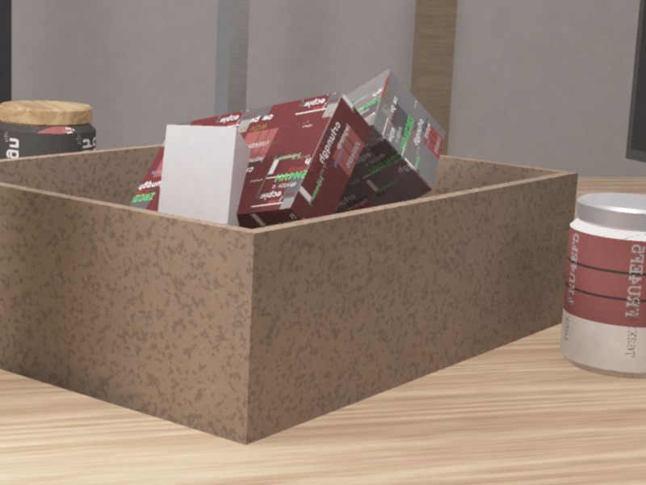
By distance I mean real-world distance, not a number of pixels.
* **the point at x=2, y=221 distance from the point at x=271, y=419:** 22.4 centimeters
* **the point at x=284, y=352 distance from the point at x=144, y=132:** 295.8 centimeters
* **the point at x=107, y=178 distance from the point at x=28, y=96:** 264.8 centimeters
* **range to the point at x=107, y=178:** 102.5 centimeters
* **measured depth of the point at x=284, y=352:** 75.2 centimeters
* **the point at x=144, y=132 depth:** 364.8 centimeters
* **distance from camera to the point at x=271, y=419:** 75.1 centimeters
